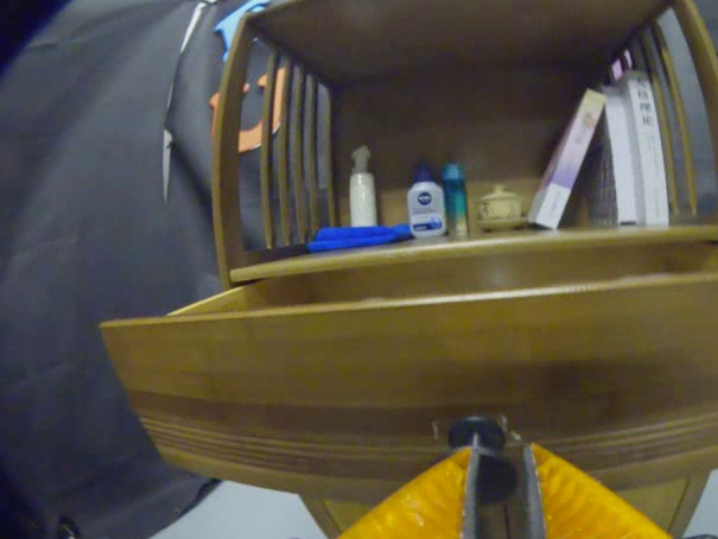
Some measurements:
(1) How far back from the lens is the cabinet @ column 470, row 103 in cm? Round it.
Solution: 65 centimetres.
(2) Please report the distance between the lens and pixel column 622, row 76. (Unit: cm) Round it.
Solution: 40 centimetres.
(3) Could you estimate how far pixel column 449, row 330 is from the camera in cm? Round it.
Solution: 13 centimetres.
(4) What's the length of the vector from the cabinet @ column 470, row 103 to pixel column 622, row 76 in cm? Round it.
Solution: 30 centimetres.
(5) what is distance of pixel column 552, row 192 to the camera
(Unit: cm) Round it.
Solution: 45 centimetres.
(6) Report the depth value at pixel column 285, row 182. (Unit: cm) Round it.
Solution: 56 centimetres.
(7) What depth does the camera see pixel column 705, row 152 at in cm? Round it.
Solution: 64 centimetres.
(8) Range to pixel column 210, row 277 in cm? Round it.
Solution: 123 centimetres.
